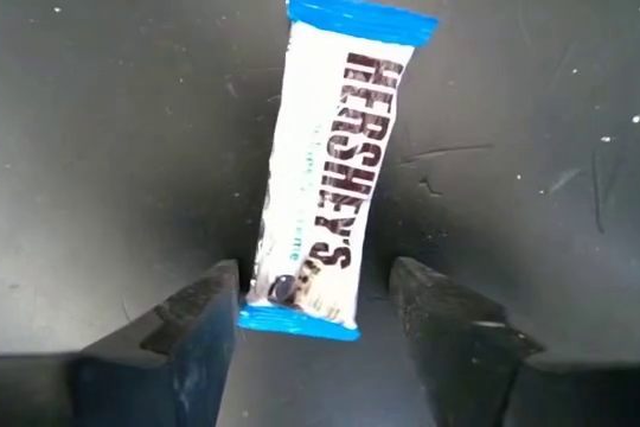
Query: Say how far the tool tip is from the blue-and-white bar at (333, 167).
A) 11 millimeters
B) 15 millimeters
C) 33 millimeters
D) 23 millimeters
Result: C
